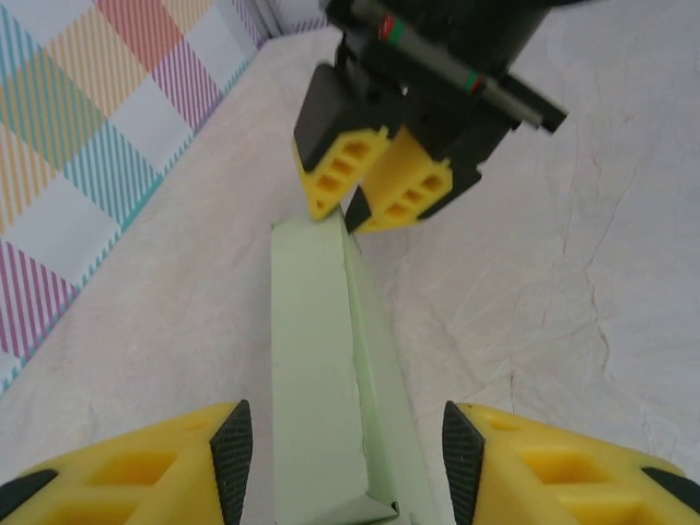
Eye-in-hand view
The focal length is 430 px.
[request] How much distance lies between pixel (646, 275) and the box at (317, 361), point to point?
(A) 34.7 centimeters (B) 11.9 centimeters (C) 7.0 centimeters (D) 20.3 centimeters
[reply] D
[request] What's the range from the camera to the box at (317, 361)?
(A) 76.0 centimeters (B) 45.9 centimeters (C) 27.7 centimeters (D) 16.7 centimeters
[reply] D
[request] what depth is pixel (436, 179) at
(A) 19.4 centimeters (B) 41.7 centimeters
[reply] A
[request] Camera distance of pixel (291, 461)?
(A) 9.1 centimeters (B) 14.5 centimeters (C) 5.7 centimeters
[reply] B
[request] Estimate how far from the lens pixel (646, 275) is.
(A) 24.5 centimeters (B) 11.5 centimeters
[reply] A
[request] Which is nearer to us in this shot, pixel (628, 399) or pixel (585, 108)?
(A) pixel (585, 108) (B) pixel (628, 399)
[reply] B
